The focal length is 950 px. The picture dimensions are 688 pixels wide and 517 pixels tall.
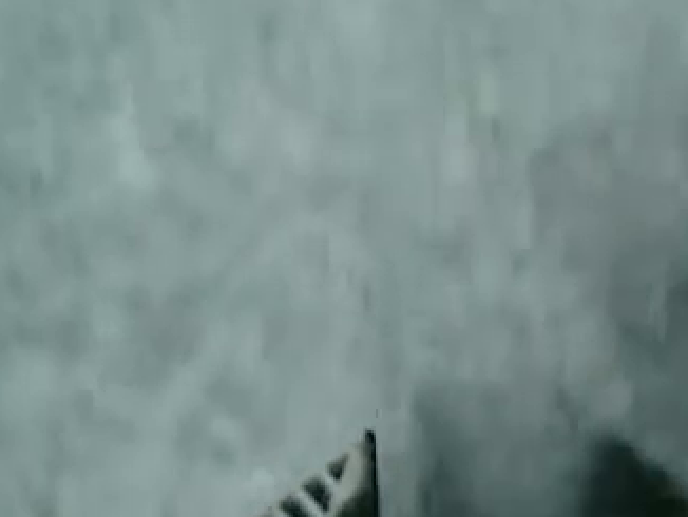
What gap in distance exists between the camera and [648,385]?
0.494 feet

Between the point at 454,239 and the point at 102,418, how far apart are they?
0.215 ft

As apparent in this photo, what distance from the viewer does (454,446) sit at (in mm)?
151

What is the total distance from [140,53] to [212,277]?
4.6cm

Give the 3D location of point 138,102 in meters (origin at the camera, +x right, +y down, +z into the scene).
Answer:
(-0.036, -0.027, 0.181)

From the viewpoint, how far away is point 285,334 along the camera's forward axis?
0.162 meters

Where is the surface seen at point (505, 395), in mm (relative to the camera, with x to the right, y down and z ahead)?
(26, 22, 153)

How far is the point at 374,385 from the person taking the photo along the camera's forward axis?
0.157 metres

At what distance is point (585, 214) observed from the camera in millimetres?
162

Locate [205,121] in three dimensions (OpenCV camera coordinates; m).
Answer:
(-0.024, -0.024, 0.178)

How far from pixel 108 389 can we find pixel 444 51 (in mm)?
83

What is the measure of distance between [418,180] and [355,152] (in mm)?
12

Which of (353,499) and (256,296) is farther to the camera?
(256,296)

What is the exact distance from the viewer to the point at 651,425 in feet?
0.486

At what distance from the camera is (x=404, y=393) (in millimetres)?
156

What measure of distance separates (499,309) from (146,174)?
0.217 ft

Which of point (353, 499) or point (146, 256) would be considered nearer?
point (353, 499)

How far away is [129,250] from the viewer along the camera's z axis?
0.171m

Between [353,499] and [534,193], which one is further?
[534,193]

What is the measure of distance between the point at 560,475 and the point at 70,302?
0.087m

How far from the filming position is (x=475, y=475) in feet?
0.490
